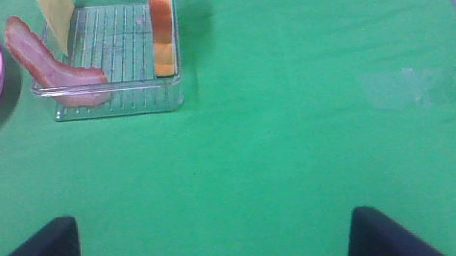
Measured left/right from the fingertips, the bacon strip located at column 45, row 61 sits 14.3 centimeters to the left.
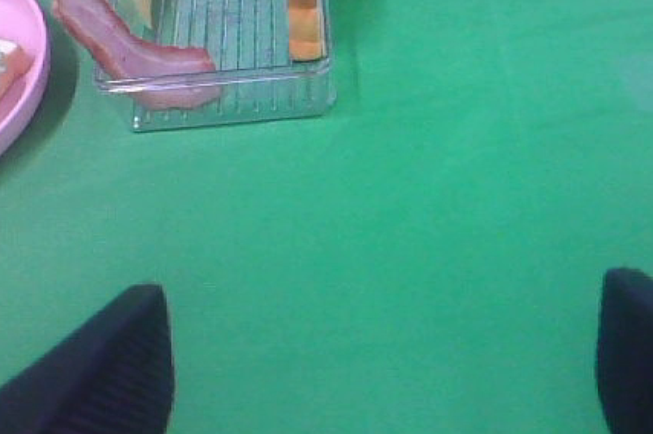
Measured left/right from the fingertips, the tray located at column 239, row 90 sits 7.3 centimeters to the left.
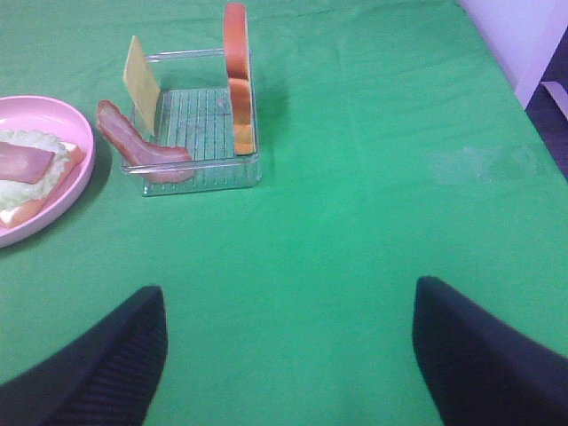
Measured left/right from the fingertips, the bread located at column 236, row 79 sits 3.8 centimeters to the left.
